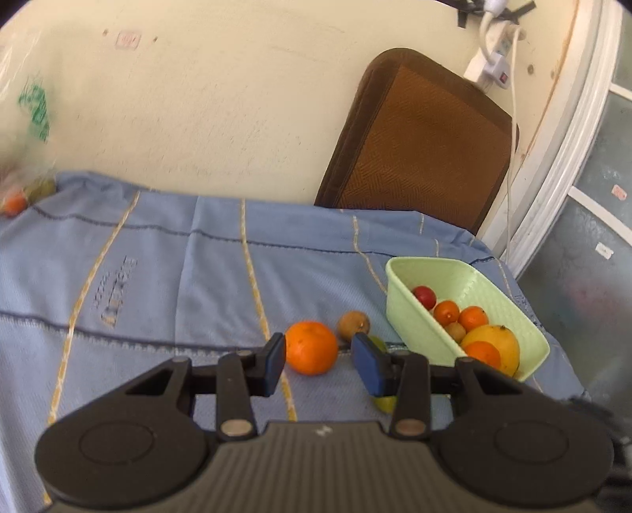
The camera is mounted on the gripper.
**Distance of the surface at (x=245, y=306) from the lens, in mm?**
Approx. 241 millimeters

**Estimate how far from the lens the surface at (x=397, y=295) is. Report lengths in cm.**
Approx. 26.2 centimeters

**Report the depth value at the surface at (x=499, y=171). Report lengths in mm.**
Approx. 492 millimeters

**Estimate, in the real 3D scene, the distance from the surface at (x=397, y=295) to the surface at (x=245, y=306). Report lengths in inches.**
Approx. 5.3 inches

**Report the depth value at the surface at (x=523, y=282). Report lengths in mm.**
Approx. 540 millimeters

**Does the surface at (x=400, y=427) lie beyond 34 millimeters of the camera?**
Yes

